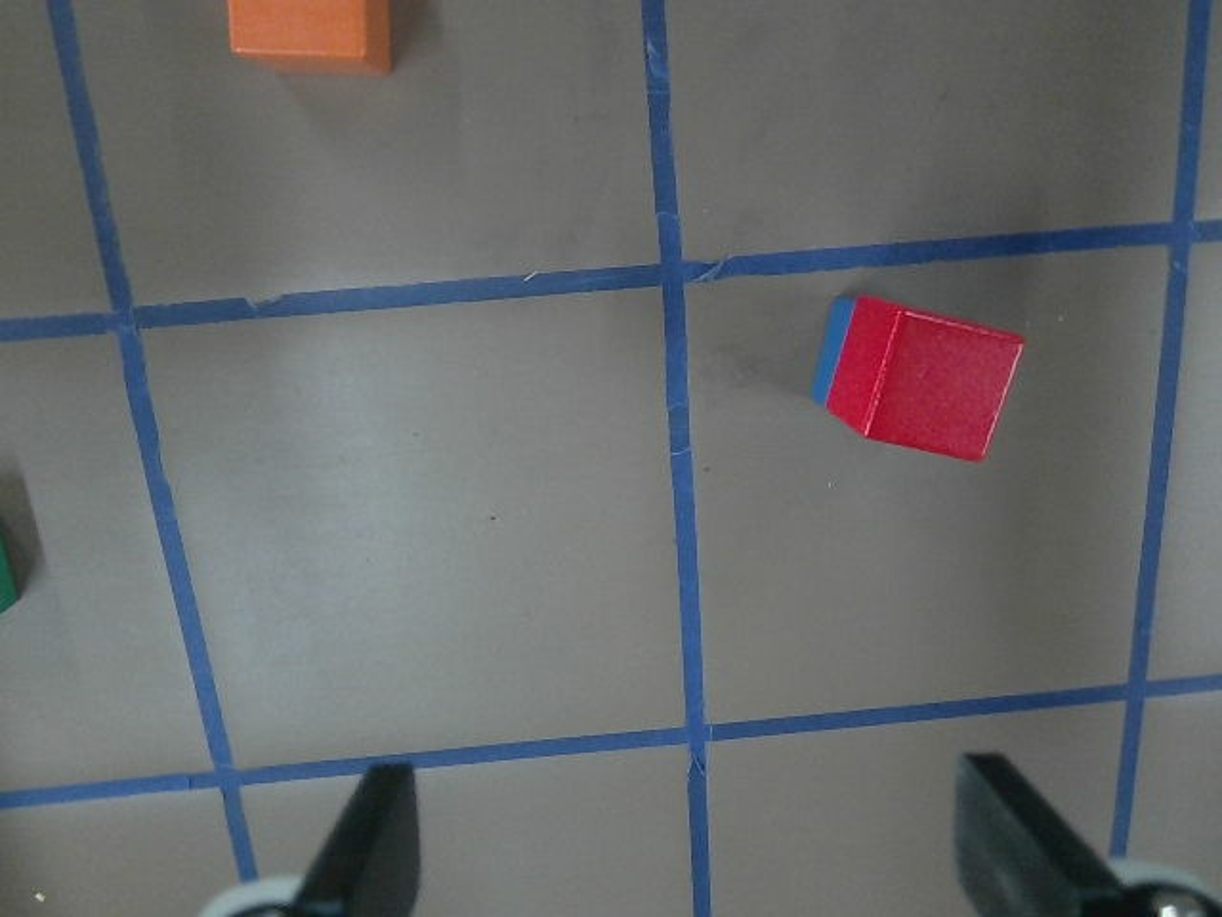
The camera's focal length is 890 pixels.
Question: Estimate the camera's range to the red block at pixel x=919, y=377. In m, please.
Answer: It's 0.325 m away.

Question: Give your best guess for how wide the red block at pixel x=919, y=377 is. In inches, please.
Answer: Approximately 1.9 in.

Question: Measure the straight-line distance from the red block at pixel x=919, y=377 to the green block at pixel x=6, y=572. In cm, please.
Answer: I'd say 41.9 cm.

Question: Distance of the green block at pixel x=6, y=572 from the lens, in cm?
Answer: 41.9 cm.

